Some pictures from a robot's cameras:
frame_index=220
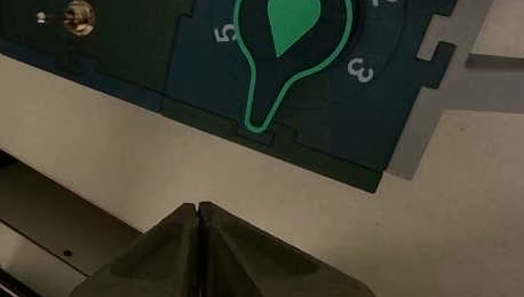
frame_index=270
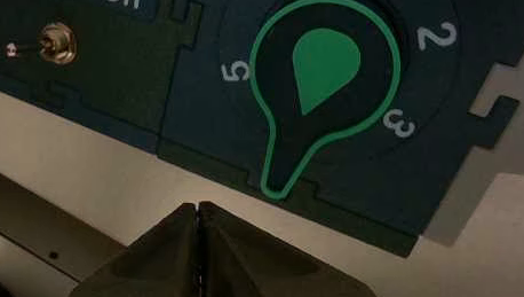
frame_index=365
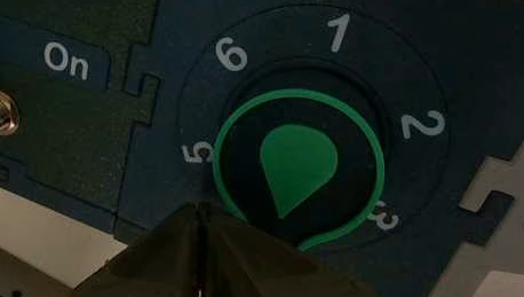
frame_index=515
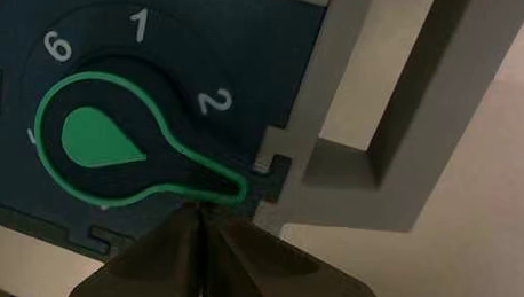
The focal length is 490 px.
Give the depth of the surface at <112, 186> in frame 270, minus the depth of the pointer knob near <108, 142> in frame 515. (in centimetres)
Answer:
17.9 cm
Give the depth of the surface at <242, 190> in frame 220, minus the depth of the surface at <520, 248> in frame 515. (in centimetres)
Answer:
6.3 cm
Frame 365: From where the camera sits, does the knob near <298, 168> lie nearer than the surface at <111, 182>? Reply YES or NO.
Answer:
YES
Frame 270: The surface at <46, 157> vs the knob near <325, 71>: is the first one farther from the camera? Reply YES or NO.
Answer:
YES
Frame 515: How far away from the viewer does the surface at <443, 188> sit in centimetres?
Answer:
~24.8 cm
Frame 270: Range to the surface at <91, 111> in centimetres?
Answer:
~19.1 cm
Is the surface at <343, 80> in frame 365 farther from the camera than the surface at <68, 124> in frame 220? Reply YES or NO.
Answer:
NO
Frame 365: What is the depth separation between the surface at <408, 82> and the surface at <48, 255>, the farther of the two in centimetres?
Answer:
~16.5 cm
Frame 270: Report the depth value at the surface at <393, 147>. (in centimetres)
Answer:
~16.7 cm
